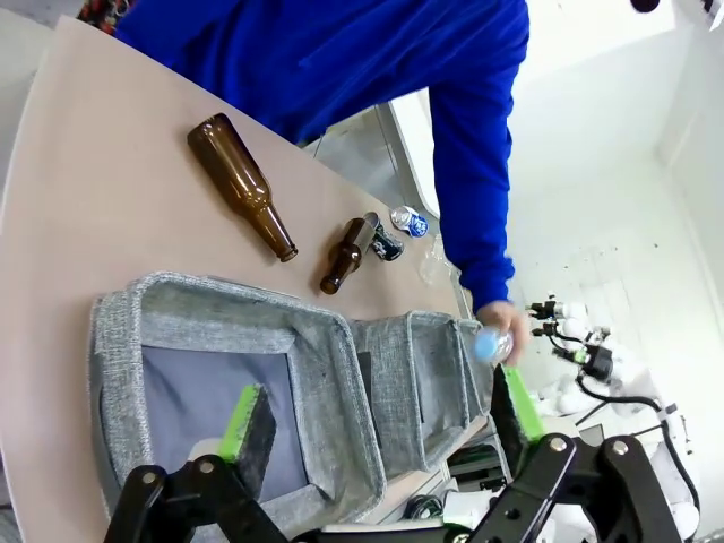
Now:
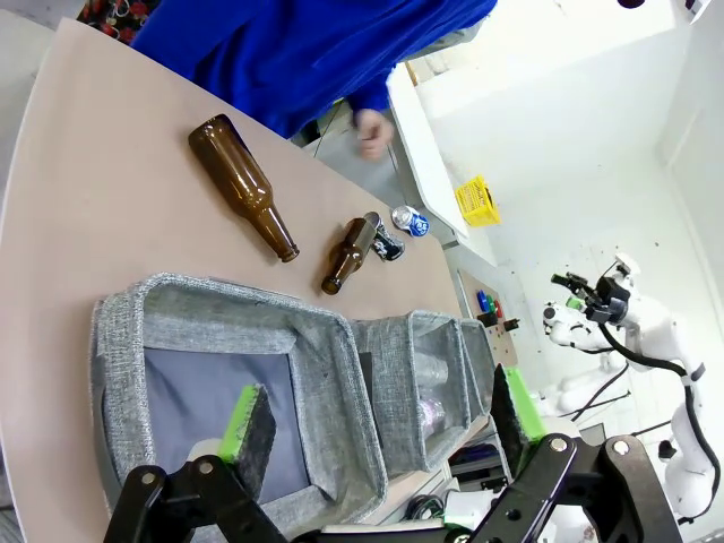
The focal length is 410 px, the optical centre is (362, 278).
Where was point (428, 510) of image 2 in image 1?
[426, 510]
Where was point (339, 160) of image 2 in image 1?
[339, 160]
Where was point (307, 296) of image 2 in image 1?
[305, 296]
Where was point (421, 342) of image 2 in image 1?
[420, 342]
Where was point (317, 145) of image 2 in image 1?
[316, 146]
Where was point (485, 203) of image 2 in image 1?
hidden
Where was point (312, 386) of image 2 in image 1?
[311, 385]
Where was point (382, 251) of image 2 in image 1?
[381, 251]
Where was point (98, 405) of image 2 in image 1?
[96, 403]
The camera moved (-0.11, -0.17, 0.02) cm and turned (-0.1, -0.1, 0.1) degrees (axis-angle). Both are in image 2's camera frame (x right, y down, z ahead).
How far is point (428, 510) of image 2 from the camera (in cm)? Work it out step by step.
Match in image 1: (426, 510)
Lens distortion: too large to triangulate
Depth ≈ 87.9 cm
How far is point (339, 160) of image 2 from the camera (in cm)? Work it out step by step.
Match in image 1: (339, 160)
Lens distortion: small
With the camera's turn undone = (339, 160) rotated by (0.1, 0.1, -0.1) degrees = (339, 159)
Disparity in y = 159 - 160 = -1 px, too small to triangulate
Depth ≈ 232.1 cm
